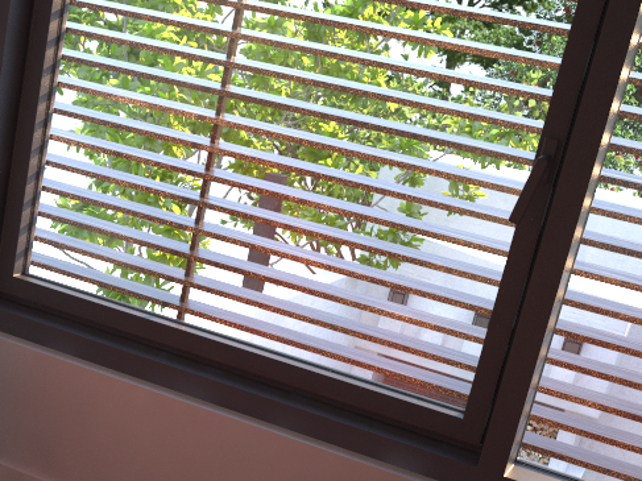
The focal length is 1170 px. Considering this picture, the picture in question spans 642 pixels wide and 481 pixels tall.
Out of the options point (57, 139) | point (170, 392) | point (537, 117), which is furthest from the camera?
point (57, 139)

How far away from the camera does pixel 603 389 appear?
267 cm

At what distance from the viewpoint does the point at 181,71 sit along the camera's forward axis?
9.67ft

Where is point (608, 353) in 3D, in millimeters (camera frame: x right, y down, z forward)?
(629, 254, 2657)

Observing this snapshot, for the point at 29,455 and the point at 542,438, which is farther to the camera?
the point at 29,455

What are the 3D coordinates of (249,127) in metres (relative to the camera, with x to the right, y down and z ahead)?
(-0.18, -0.27, 2.90)

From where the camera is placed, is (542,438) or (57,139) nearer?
(542,438)

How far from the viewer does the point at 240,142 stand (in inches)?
115

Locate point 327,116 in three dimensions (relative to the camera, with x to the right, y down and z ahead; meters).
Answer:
(0.01, -0.29, 2.83)

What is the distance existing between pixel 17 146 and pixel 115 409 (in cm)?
75

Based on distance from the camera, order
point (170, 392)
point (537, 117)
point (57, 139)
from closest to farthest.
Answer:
point (537, 117) < point (170, 392) < point (57, 139)

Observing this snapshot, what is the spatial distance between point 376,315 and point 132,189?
0.72m

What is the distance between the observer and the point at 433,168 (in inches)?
108

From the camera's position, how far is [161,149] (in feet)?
9.79

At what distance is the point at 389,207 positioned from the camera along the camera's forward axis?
2.80 m

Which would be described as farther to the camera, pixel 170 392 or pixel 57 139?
pixel 57 139

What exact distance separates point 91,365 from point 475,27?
1.23m

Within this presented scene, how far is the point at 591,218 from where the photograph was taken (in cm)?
265

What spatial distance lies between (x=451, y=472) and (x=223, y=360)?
64 cm

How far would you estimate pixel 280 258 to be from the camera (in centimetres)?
290

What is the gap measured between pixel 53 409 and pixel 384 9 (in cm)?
128

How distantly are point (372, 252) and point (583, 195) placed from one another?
0.52 m

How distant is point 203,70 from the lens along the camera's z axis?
2.93 meters
